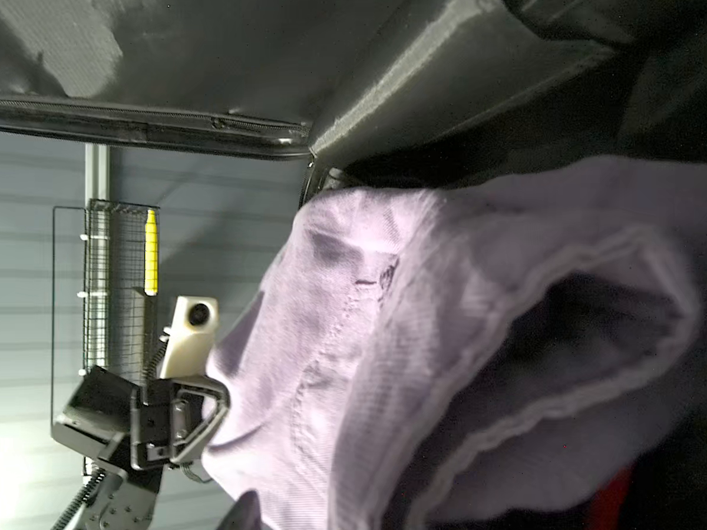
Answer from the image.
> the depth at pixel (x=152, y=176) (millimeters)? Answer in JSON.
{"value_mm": 709}
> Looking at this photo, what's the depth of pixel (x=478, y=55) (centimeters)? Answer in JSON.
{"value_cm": 15.0}
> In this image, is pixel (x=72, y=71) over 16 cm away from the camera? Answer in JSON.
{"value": true}
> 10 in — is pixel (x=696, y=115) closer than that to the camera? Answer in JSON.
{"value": true}
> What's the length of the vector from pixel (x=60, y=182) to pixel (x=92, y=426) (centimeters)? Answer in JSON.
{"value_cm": 45.8}
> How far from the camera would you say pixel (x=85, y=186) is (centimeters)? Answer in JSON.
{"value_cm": 66.8}
